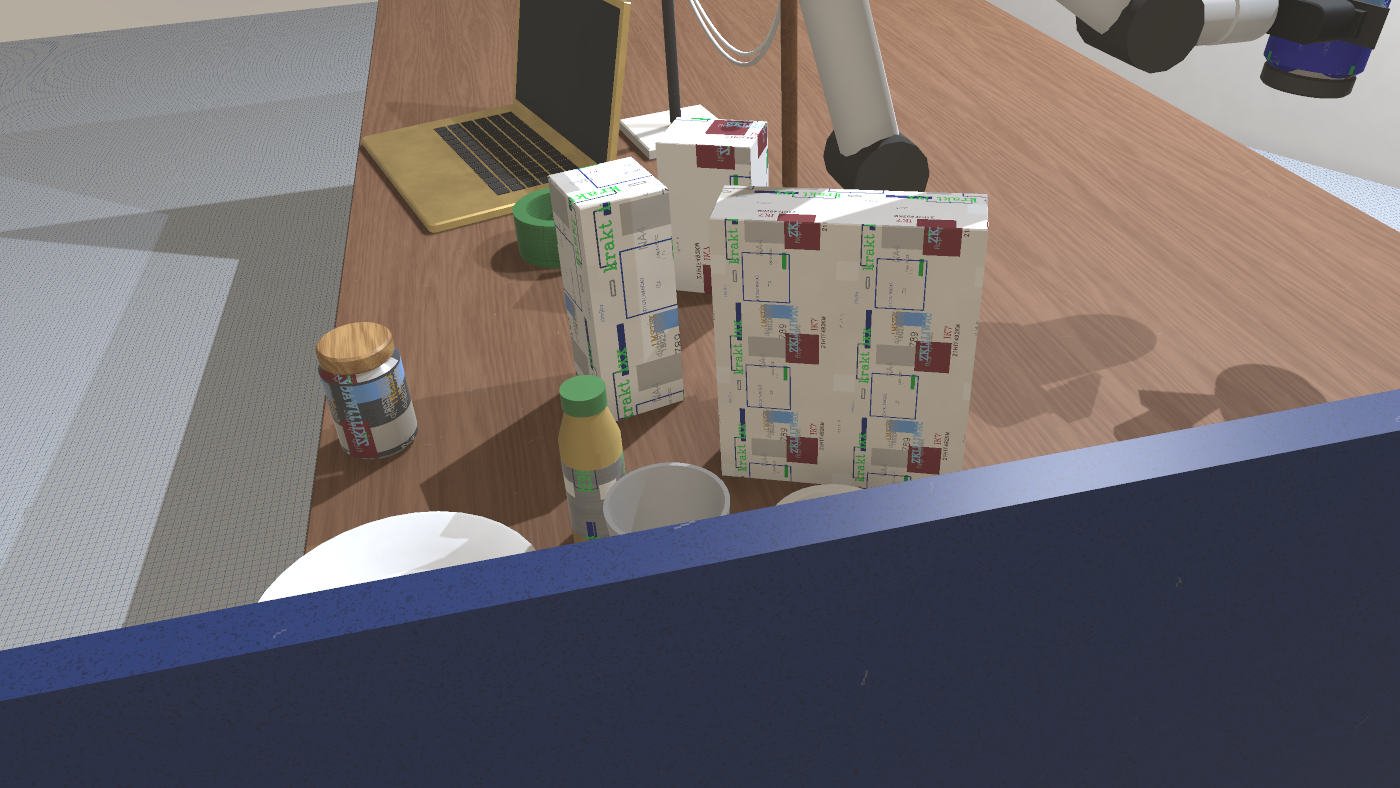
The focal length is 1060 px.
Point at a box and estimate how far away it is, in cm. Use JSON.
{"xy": [845, 331], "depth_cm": 71.1}
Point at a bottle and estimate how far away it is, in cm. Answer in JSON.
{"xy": [588, 454], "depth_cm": 68.9}
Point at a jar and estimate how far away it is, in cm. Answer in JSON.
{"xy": [366, 390], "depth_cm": 80.4}
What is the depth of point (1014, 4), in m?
3.399
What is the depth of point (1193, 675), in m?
0.400
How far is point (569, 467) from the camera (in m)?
0.700
